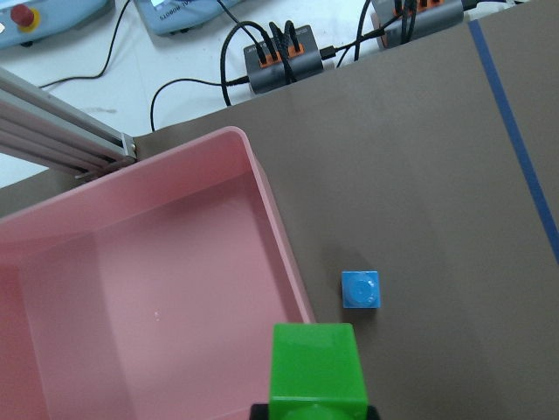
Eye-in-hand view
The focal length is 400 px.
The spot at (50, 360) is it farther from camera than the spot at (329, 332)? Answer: yep
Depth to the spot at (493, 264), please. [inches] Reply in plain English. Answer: Roughly 14.6 inches from the viewpoint.
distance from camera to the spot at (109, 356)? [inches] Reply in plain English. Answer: I'd say 16.7 inches.
